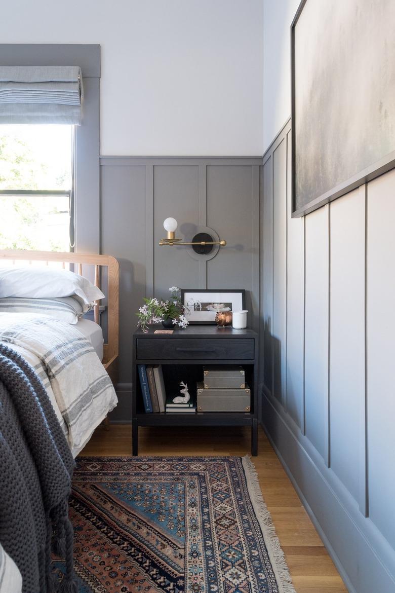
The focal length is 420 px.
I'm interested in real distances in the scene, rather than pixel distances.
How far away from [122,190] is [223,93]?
2.96ft

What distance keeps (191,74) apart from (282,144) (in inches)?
37.8

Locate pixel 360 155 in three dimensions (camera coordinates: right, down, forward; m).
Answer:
(0.43, -0.37, 1.10)

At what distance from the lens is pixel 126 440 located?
2363mm

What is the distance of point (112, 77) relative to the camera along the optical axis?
8.76 feet

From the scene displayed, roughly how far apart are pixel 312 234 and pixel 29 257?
173 cm

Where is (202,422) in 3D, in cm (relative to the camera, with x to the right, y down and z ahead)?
(3, 67, 220)

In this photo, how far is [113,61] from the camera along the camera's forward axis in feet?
8.74

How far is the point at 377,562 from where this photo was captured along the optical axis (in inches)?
40.3

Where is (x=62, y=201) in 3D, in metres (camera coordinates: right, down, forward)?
(-0.90, -0.63, 2.77)

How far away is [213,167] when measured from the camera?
2680 mm

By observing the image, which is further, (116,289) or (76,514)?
(116,289)

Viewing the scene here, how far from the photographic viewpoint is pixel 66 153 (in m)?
2.78

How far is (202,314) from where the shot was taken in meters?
2.63

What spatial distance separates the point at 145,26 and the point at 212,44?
0.45 m

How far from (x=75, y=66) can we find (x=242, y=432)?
250 centimetres

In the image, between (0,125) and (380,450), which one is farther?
(0,125)

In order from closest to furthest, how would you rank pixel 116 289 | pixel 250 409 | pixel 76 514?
pixel 76 514 → pixel 250 409 → pixel 116 289

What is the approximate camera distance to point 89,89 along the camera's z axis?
2.67m

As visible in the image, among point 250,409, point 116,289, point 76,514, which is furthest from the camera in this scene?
point 116,289

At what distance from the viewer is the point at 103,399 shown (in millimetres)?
1644

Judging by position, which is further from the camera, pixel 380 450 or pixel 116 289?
pixel 116 289

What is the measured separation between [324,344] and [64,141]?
2.22 m
